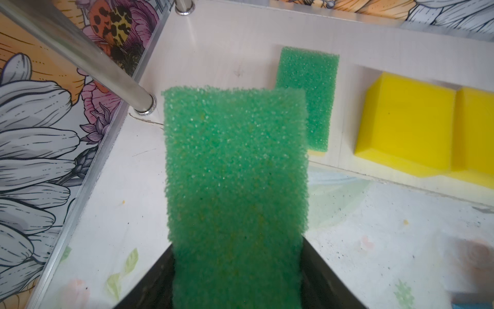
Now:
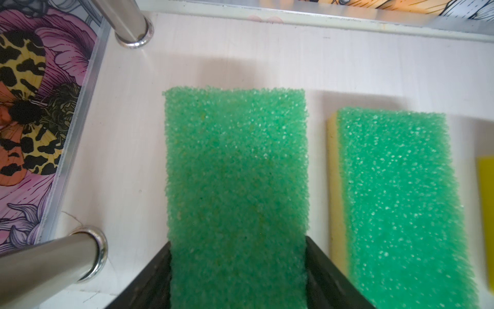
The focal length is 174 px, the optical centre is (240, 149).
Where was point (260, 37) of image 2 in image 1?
[252, 15]
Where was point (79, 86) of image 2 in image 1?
[144, 48]
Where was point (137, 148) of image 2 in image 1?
[177, 62]
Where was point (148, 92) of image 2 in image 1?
[187, 37]
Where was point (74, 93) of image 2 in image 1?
[140, 51]
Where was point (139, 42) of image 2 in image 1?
[186, 13]
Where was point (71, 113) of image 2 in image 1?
[136, 63]
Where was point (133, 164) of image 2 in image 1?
[174, 69]
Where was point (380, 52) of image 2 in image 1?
[323, 28]
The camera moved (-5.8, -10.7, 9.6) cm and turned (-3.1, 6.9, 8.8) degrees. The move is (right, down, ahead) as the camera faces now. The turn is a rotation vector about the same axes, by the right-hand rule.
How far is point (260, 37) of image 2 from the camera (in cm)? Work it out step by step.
Match in image 1: (252, 15)
Lens distortion: small, but non-square pixels can throw off triangulation
Depth by eye ≈ 14.7 cm
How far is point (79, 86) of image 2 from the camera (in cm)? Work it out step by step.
Match in image 1: (144, 48)
Lens distortion: small, but non-square pixels can throw off triangulation
Depth by eye ≈ 25.1 cm
